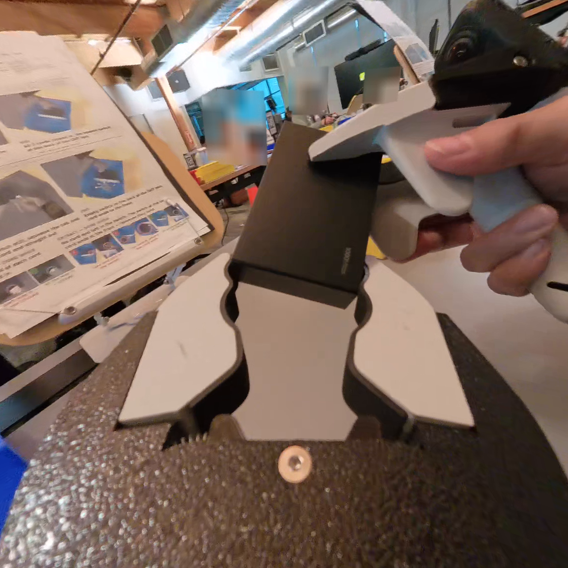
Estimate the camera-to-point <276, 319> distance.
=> 372 mm.
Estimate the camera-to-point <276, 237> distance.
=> 111 mm.
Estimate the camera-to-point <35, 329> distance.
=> 341 mm.
